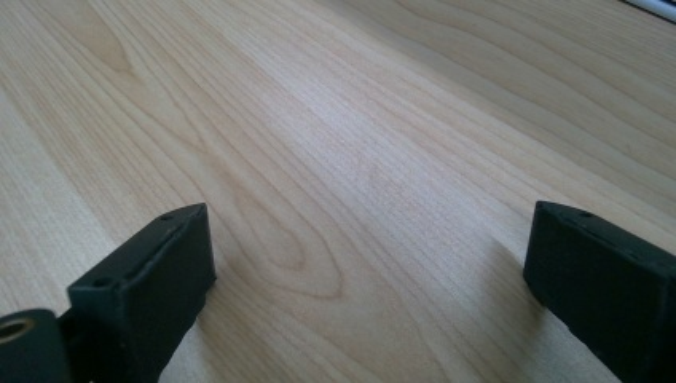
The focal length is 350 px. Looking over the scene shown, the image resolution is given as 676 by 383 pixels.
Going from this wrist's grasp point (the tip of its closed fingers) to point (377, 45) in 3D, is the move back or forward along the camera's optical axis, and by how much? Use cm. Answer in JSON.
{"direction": "forward", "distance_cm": 3.0}

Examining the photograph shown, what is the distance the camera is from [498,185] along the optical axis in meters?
0.112

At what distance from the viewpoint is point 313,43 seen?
143mm

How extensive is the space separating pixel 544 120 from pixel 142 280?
5.24 inches

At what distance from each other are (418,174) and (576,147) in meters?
0.057

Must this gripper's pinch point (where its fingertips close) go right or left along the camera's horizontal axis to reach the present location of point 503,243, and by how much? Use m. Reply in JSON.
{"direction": "right", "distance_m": 0.041}

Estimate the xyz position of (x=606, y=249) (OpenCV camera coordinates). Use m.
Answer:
(0.050, 0.011, 0.064)

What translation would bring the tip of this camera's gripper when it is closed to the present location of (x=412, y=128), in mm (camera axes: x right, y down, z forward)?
(18, -29, 11)

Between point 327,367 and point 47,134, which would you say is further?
point 47,134

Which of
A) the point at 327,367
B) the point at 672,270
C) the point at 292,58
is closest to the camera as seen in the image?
the point at 672,270

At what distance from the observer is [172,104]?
127mm

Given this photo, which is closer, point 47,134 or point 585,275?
point 585,275

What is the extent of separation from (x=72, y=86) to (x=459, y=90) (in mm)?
148

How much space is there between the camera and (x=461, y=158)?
0.117 m

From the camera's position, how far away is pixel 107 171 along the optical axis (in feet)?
0.374

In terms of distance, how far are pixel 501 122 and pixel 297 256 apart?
86 millimetres

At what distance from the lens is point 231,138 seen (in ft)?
0.395

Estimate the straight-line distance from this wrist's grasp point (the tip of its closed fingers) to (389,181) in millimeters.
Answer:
13

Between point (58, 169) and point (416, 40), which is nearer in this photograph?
point (58, 169)

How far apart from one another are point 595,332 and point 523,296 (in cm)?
2.9

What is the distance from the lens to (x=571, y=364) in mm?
88

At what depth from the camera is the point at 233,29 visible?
5.78 inches

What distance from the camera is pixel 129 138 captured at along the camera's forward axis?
0.394ft

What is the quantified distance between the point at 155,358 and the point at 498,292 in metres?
0.085

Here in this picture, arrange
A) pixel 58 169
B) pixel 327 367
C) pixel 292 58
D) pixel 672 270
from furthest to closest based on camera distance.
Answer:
1. pixel 292 58
2. pixel 58 169
3. pixel 327 367
4. pixel 672 270

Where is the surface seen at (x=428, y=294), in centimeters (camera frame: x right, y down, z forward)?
(2.5, 2.9, 9.6)

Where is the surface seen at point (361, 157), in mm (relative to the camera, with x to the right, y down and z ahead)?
(8, -11, 117)
